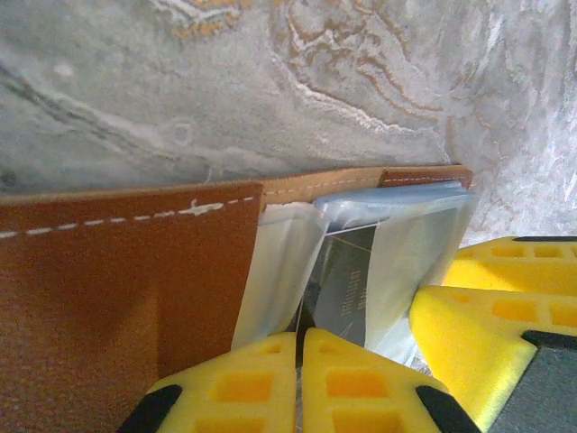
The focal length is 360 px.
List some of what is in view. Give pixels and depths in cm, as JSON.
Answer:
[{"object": "dark credit card", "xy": [347, 280], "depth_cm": 9.0}]

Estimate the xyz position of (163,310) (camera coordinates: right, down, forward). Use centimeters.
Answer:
(-2.2, 1.6, 5.9)

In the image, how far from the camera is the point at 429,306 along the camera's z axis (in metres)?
0.11

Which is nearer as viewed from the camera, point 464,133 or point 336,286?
point 336,286

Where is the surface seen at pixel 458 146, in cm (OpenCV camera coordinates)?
(5.7, -2.4, 12.2)

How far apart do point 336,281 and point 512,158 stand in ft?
0.42

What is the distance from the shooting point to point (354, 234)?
3.32 inches

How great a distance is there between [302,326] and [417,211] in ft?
0.14

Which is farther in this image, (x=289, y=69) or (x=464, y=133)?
(x=464, y=133)

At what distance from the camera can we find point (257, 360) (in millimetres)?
73

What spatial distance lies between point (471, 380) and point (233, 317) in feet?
0.22

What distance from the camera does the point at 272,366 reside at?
70 millimetres

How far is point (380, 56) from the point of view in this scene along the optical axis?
0.08 meters

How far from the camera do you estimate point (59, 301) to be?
0.05 meters

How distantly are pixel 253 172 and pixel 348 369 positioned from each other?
4.3cm

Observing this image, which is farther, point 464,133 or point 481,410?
point 464,133

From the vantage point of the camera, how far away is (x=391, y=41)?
0.08 m

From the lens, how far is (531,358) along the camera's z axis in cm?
8.0
